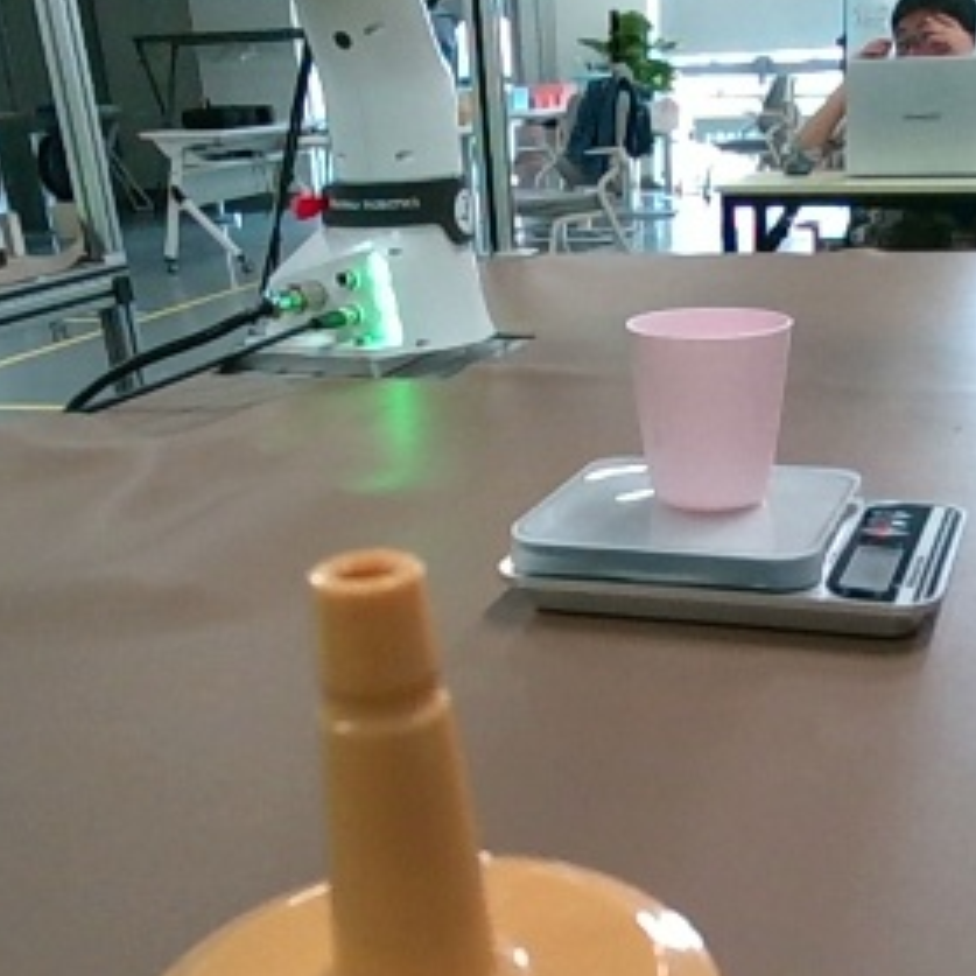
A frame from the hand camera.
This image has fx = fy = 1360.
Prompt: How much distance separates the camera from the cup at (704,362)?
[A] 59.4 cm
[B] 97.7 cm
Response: A

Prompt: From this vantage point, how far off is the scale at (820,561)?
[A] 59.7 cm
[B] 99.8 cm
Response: A

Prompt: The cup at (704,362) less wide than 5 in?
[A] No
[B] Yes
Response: B

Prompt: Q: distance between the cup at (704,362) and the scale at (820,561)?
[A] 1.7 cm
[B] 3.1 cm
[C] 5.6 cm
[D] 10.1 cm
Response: D

